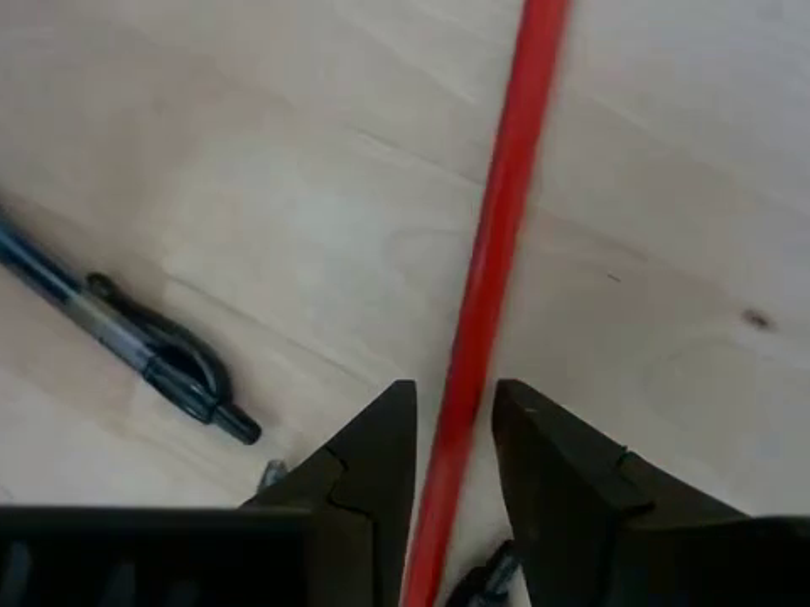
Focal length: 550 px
Which is nearer to bumping into the bottom border of the picture: the black pen at x=171, y=356 or the red pencil at x=448, y=481? the red pencil
If this photo were flipped vertically, which side of the red pencil at x=448, y=481 would the black pen at x=171, y=356 appear on, left or right? left
Looking from the camera, should the label 'the red pencil at x=448, y=481 is on the right of the black pen at x=171, y=356' be rejected? no
